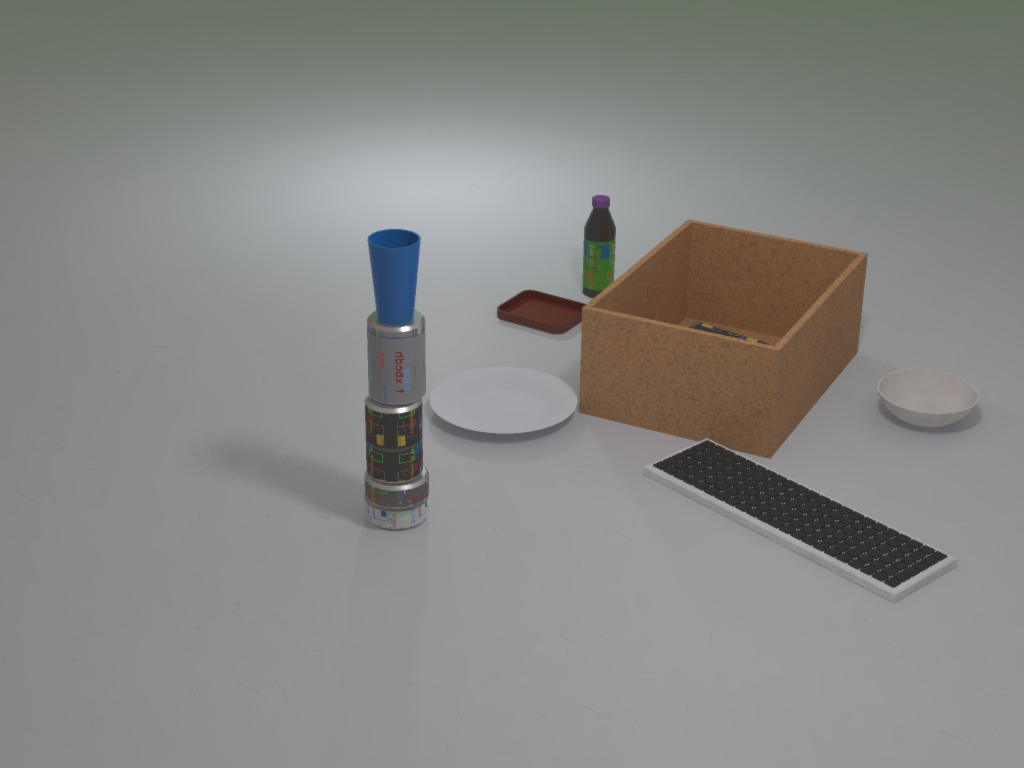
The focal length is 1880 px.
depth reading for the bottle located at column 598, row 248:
3.12 m
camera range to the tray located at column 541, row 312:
3.10 m
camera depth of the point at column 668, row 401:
2.70 m
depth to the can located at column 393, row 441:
2.41 m
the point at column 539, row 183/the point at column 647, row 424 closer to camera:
the point at column 647, row 424
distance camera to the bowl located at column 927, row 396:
2.82 m
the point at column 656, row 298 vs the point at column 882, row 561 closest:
the point at column 882, row 561
